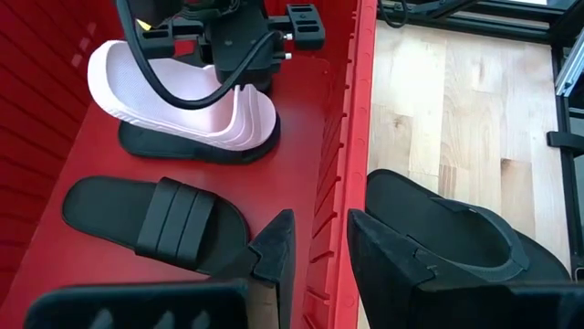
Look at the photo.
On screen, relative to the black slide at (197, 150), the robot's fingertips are lower.
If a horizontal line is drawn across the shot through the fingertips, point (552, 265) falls below it.
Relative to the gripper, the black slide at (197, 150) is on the left.
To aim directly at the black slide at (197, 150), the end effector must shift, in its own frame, down.
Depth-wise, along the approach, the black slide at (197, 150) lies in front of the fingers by 314 mm.
